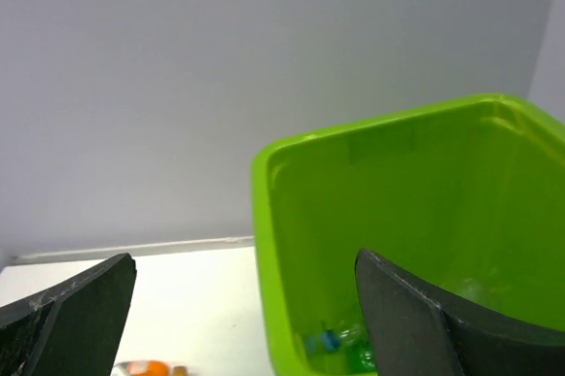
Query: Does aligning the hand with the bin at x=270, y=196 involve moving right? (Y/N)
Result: Y
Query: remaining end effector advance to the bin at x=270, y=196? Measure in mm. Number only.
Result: 164
